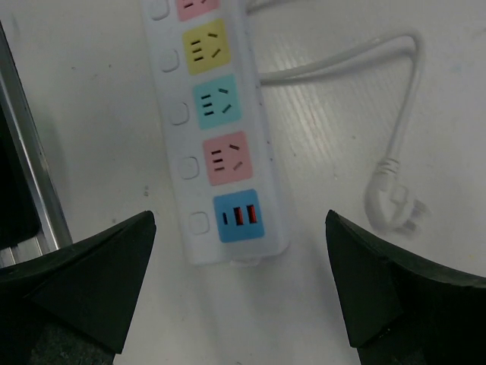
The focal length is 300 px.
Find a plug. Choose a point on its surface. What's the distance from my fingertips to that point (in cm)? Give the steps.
Where the fingertips would meet: pixel (238, 218), depth ≈ 14.9 cm
Plug: pixel (393, 211), depth ≈ 20.9 cm
Forward = object depth - fingertip depth = 20.9 - 14.9 = 6.0 cm
Right of the fingertips ≈ 10.7 cm
Down from the fingertips ≈ 0.3 cm
Distance = sqrt(forward^2 + right^2 + down^2) = sqrt(6.0^2 + 10.7^2 + 0.3^2) = 12.3 cm
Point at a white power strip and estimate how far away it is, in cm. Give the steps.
Position in the image: (223, 171)
Edges: (164, 135), (266, 117)
Apparent span = sqrt((266 - 164)^2 + (135 - 117)^2) = 104 px
True span ≈ 8.0 cm
Depth = focal length * true span / apparent span = 300 * 8.0 / 104 = 23.1 cm
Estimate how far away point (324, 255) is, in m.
0.24
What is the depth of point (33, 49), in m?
0.28
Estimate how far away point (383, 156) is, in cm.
23.3
